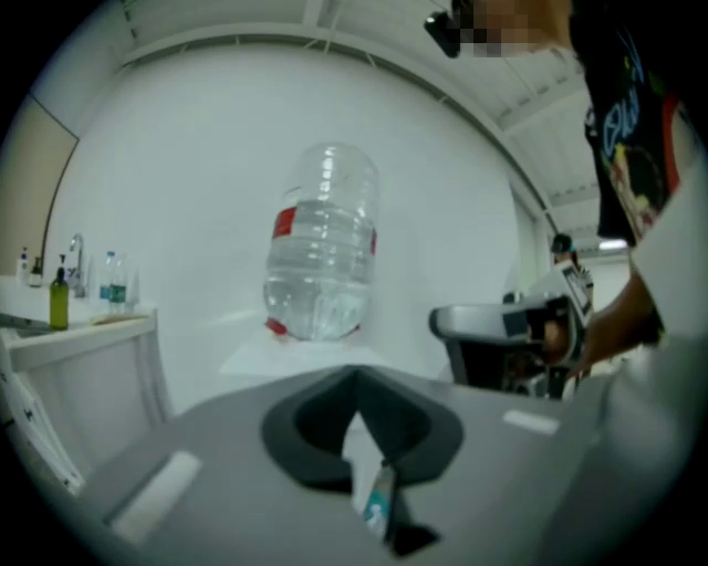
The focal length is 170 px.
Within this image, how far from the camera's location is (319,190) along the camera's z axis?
281 mm

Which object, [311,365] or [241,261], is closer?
[311,365]

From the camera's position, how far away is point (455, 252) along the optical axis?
0.801 metres

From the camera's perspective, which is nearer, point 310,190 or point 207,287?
point 310,190

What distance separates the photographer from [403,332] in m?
0.666

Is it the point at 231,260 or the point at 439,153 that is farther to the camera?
the point at 439,153

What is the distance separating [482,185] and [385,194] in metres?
0.960

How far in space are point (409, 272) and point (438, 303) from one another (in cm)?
22.0

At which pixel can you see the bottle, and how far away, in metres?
[323,243], 0.275 metres

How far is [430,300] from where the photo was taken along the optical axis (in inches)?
28.46

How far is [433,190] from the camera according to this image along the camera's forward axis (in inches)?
30.52

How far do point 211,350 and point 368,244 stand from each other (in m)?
0.600

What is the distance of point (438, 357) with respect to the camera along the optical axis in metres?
0.727

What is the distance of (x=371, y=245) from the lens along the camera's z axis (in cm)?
33.9

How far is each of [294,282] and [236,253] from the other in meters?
0.373

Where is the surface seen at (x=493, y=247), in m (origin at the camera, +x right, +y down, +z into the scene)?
(0.965, -0.246, 0.957)

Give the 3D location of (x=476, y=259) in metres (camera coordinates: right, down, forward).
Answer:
(0.722, -0.138, 0.869)

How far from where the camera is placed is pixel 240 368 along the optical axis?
8.11 inches
